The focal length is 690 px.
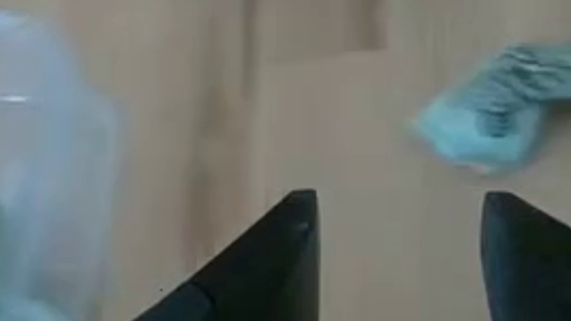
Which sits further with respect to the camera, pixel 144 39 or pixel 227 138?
pixel 144 39

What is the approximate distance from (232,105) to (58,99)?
0.068 metres

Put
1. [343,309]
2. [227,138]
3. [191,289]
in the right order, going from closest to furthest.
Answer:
[191,289], [343,309], [227,138]

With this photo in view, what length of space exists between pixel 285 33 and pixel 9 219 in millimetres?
112

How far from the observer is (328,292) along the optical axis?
0.195m

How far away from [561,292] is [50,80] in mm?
215

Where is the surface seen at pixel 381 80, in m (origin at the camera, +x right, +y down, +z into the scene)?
(0.029, -0.024, 0.205)

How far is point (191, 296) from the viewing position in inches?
2.87

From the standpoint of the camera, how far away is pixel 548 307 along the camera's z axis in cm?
7.9

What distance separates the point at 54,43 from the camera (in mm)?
257

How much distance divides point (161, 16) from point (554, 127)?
0.136 metres

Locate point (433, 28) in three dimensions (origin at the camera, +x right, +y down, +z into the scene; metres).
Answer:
(0.044, -0.039, 0.202)

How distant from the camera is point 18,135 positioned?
0.251m

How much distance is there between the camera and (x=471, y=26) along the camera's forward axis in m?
0.198

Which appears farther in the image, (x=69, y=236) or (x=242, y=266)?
(x=69, y=236)

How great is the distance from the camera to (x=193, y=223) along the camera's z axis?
0.711 ft

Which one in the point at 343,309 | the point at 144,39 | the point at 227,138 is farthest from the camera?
the point at 144,39

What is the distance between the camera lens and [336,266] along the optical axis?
0.644 feet

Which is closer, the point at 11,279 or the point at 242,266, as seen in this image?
the point at 242,266

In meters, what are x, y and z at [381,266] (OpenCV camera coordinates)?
(0.027, 0.029, 0.192)

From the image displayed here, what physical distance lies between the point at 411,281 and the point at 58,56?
151mm

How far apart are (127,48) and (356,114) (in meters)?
0.089

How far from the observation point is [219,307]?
0.070 m
